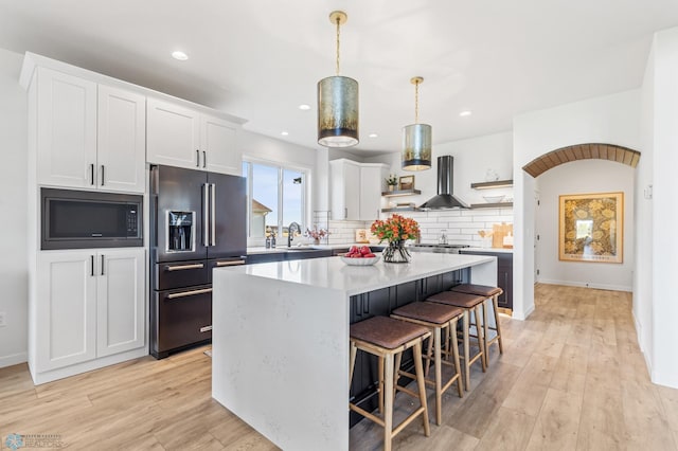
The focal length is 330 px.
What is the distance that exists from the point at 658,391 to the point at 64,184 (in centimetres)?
462

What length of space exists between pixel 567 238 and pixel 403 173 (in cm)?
350

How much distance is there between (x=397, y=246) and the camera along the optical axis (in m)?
2.62

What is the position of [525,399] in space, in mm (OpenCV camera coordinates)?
(1260, 1174, 2238)

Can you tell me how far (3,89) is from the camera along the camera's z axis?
2.70 meters

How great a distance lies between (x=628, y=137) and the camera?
11.2 ft

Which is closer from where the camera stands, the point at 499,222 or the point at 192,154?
the point at 192,154

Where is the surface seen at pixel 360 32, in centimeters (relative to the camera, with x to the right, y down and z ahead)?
(16, -140, 241)

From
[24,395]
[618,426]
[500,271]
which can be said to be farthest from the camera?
[500,271]

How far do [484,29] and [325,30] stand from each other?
3.75 ft

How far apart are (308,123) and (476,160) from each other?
270 centimetres

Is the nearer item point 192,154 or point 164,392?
point 164,392

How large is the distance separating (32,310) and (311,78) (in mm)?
2993

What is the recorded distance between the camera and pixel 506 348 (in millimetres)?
3182

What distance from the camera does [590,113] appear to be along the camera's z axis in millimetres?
3633

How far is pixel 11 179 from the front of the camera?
2.71 m

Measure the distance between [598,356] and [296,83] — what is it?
3.77 m

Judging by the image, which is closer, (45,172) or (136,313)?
(45,172)

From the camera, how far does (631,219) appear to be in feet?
19.1

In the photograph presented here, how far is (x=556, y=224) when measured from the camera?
21.6 feet

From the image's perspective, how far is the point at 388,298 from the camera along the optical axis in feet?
7.70

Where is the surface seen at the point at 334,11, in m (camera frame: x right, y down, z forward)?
(-0.03, -1.40, 2.17)

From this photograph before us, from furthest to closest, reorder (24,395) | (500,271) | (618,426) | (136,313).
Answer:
(500,271)
(136,313)
(24,395)
(618,426)
